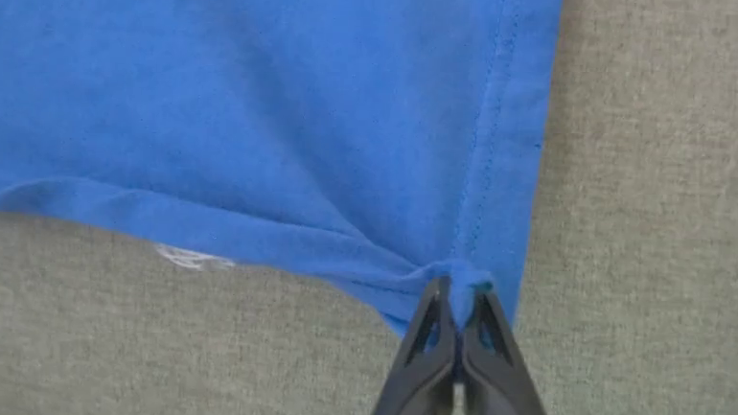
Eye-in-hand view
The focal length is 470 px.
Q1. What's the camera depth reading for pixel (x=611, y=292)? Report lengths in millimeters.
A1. Approx. 122 mm.

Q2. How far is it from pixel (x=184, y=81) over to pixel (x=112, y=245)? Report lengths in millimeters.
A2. Approx. 56 mm.

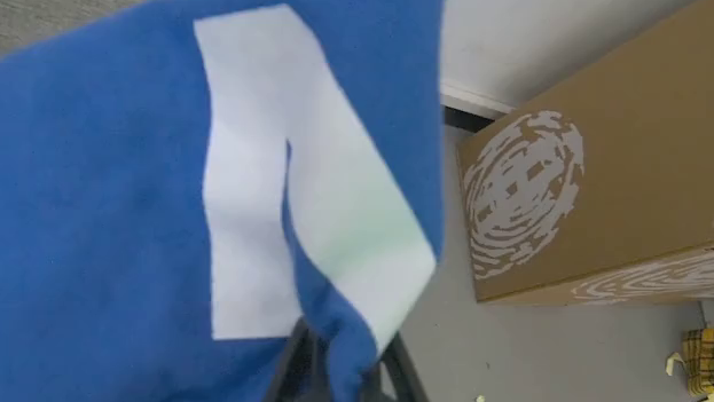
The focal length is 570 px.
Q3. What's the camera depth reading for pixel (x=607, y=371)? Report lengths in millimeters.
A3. Approx. 876 mm.

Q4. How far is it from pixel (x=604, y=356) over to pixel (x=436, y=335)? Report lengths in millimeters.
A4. Approx. 341 mm.

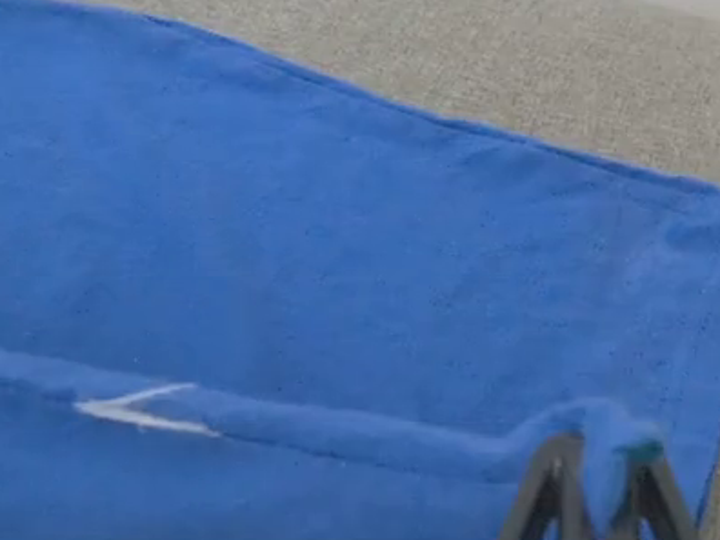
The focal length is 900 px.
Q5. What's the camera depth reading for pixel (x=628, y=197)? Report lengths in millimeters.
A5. Approx. 277 mm.

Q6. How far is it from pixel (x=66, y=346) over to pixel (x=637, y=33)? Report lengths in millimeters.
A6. Approx. 232 mm.

